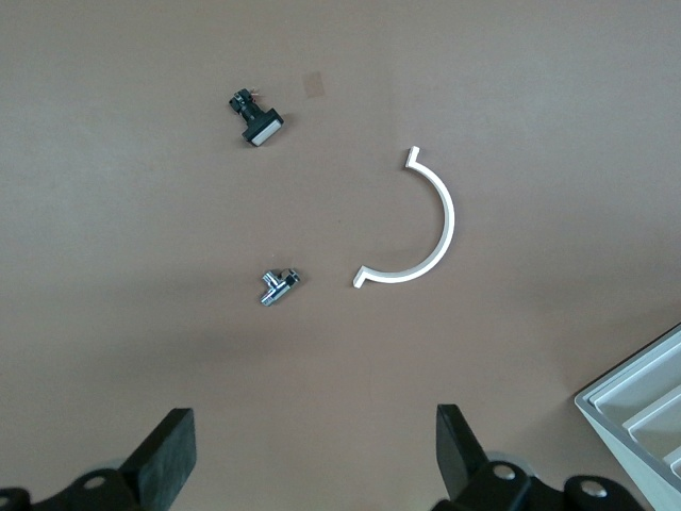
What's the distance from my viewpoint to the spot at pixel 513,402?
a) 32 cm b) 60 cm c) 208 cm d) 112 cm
b
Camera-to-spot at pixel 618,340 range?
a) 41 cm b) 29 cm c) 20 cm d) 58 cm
d
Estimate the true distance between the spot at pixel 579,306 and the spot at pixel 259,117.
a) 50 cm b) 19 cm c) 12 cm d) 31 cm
a
